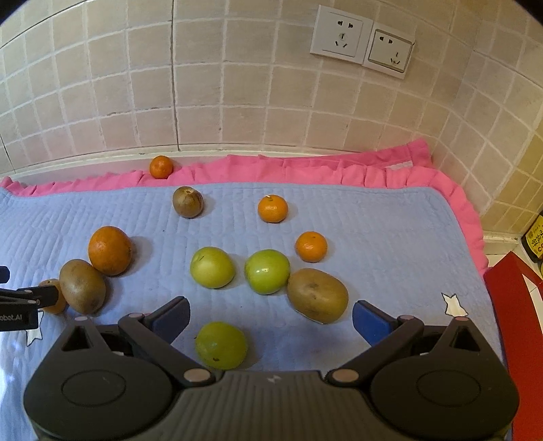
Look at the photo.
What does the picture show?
Round green, orange and brown fruit-like objects are scattered on a cloth-covered surface by a tiled wall, with black gripper parts in the foreground.
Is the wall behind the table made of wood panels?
No, the wall is covered in tiles.
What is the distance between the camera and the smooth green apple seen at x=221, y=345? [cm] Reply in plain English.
Looks like 20.3 centimetres.
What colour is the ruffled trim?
Pinkish red
